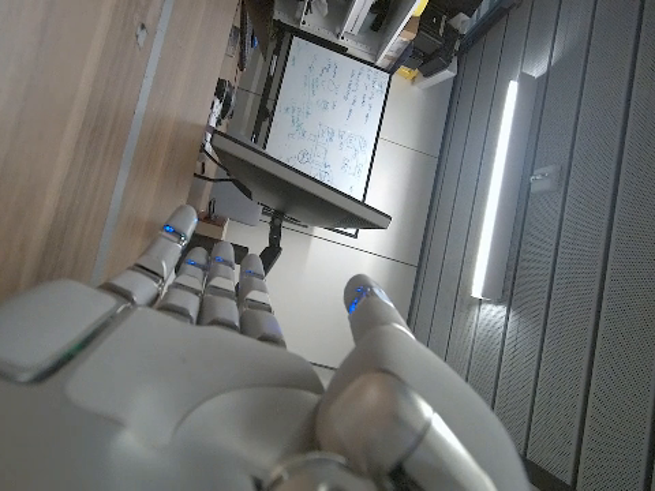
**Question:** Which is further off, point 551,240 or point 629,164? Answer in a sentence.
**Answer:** The farther one is point 551,240.

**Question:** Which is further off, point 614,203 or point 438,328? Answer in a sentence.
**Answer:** The farther one is point 438,328.

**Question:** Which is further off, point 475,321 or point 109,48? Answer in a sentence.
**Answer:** The farther one is point 475,321.

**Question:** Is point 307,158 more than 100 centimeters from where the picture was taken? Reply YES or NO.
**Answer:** YES

